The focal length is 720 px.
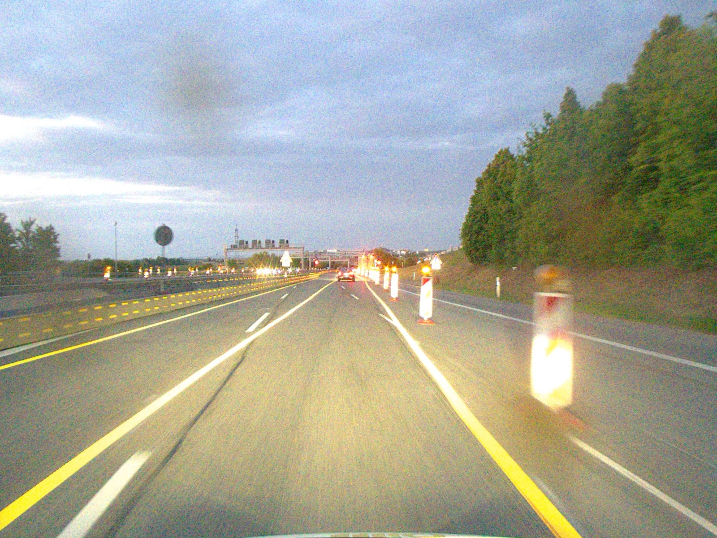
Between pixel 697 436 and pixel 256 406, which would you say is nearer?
pixel 697 436

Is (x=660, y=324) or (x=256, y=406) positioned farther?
(x=660, y=324)

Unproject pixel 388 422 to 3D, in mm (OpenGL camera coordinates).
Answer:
(299, -1450, -7200)

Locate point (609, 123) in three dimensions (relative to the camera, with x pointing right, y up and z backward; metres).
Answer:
(13.22, 7.32, -38.24)

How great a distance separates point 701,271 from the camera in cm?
2774

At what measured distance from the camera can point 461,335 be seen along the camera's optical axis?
16.4 m

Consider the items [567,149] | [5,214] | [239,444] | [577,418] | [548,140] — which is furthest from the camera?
[5,214]

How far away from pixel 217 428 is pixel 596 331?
12942 millimetres

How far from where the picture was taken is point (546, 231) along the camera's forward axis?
45.6 meters

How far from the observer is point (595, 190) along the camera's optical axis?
1580 inches

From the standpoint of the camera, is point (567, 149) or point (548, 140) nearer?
point (567, 149)

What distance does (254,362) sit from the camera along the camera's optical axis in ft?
37.4

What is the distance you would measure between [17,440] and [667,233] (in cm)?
2726

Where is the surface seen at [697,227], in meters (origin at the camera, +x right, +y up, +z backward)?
(12.63, 1.48, -27.11)

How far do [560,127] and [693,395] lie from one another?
137 ft

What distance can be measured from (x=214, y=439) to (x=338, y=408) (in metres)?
1.82

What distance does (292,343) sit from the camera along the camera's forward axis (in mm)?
14384

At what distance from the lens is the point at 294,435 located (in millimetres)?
6571

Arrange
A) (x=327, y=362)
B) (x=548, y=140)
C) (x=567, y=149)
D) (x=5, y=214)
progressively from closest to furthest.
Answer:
(x=327, y=362) < (x=567, y=149) < (x=548, y=140) < (x=5, y=214)

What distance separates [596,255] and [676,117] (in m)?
11.8

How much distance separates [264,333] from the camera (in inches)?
654

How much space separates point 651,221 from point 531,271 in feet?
48.6

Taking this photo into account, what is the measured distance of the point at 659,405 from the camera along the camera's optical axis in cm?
822
